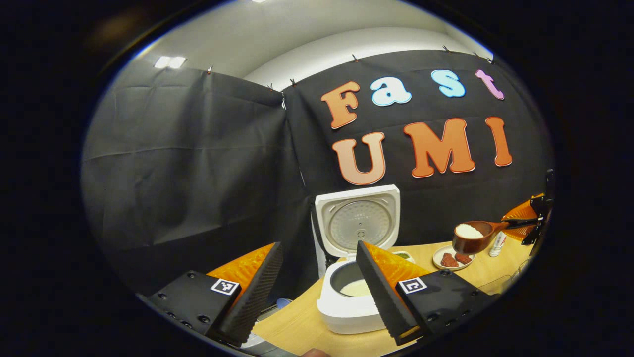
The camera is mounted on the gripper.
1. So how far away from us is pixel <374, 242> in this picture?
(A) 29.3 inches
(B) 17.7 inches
(B)
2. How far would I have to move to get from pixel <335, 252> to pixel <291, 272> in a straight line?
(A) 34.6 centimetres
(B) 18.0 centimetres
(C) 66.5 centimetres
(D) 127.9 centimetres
(C)
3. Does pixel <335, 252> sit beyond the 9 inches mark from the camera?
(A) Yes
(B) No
(A)
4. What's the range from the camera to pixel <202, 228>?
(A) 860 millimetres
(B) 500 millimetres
(B)
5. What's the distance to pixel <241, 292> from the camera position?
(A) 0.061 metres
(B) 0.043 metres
(A)
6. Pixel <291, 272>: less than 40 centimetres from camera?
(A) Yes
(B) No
(B)
